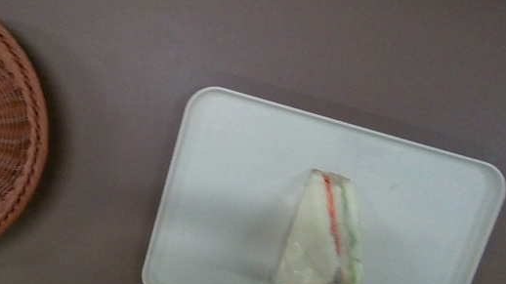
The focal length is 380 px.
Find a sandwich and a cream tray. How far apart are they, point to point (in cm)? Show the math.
Sandwich: pixel (322, 237), depth ≈ 42.5 cm
Cream tray: pixel (229, 200), depth ≈ 45.3 cm
Gap in the image plane ≈ 11.1 cm
Depth gap = 45.3 - 42.5 = 2.8 cm
Distance = √(gap in the image plane² + depth gap²) = √(11.1² + 2.8²) = 11.4 cm
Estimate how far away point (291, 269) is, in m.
0.45
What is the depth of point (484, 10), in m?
0.42
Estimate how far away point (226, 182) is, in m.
0.45
